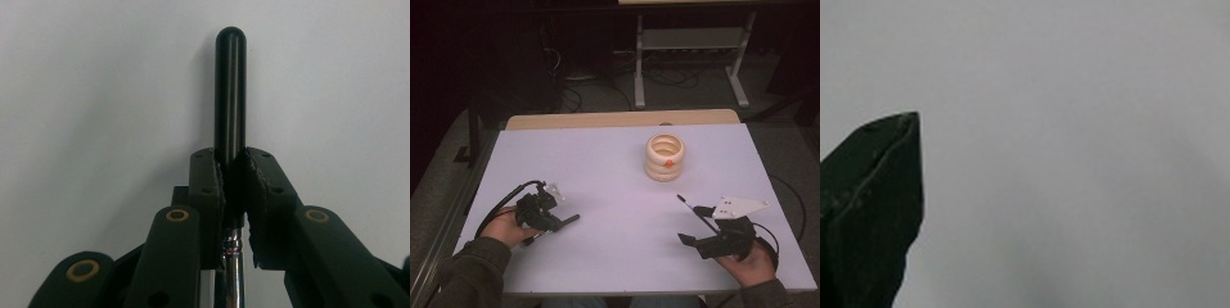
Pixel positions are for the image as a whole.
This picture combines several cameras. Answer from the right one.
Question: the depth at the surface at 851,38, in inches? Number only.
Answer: 10.1

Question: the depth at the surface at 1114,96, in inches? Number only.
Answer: 8.7

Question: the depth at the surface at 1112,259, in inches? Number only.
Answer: 7.0

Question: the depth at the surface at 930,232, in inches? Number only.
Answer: 7.5

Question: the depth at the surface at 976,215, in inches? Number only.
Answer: 7.6

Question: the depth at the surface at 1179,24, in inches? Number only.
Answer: 9.6

